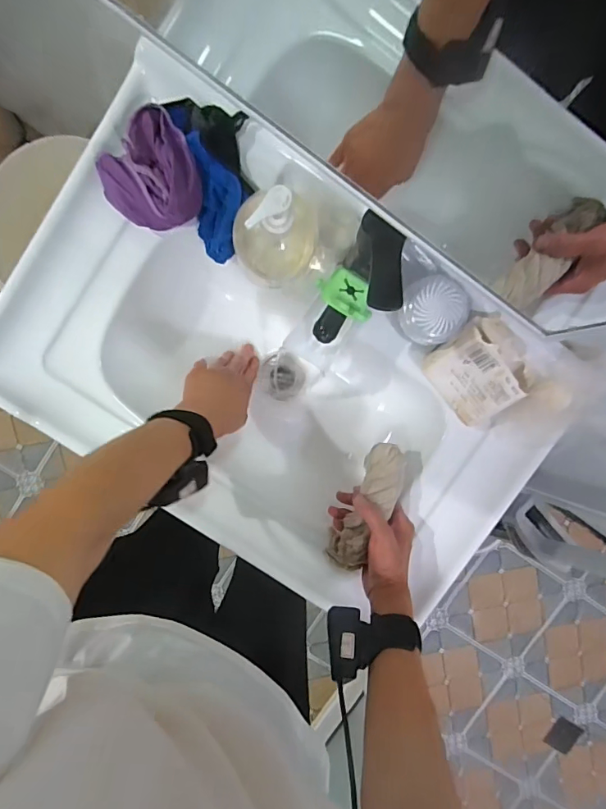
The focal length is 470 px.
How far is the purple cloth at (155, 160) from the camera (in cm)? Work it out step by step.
Edge pixels: (138, 109), (188, 223)
Actual span ≈ 12.5 cm
Span in the image = √((188 - 138)² + (223 - 109)²) = 124 px
Distance = focal length · actual span / span in the image = 470 · 12.5 / 124 = 47.4 cm
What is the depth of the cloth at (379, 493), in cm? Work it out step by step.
Edge pixels: (398, 446), (340, 568)
Actual span ≈ 15.5 cm
Span in the image = √((398 - 340)² + (568 - 446)²) = 135 px
Distance = focal length · actual span / span in the image = 470 · 15.5 / 135 = 54.0 cm
